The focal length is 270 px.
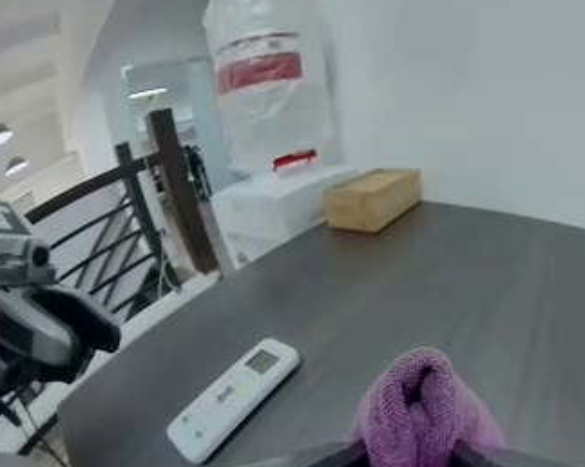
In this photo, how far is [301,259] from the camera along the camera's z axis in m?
0.482

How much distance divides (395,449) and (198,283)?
215.2 cm

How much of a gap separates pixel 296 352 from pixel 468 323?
0.188 meters

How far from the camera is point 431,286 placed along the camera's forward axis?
0.314 metres

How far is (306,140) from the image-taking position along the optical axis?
2.183 feet

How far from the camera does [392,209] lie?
21.42 inches

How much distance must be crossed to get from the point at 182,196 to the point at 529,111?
1971mm

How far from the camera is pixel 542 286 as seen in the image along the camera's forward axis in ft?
0.811

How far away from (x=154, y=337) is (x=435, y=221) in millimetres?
528

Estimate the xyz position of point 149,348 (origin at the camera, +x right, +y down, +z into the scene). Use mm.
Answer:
(-206, 143, 369)

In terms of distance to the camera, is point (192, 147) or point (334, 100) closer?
point (334, 100)

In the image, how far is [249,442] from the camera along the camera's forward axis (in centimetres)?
19.5

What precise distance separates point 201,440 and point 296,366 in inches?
4.36

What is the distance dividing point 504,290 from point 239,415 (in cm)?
32.9

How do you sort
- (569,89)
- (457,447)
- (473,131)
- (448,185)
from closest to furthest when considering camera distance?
(457,447), (569,89), (473,131), (448,185)

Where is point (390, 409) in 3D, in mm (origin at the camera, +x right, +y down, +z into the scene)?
(30, 61, 78)

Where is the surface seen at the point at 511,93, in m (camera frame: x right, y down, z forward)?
(0.387, -0.309, 0.415)

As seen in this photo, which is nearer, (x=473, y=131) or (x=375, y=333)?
(x=375, y=333)

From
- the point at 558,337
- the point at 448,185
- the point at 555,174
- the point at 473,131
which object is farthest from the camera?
the point at 448,185

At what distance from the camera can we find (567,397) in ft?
0.382

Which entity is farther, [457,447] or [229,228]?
[229,228]

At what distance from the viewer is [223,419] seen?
0.204 m

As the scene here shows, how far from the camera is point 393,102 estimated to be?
622 mm
